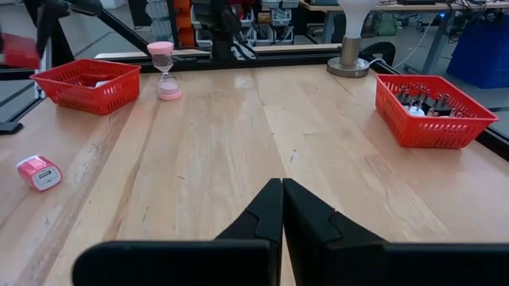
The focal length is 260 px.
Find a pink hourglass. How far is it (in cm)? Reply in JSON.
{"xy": [160, 48], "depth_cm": 44.7}
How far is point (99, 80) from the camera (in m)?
0.51
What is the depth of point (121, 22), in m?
0.55
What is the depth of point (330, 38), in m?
2.50
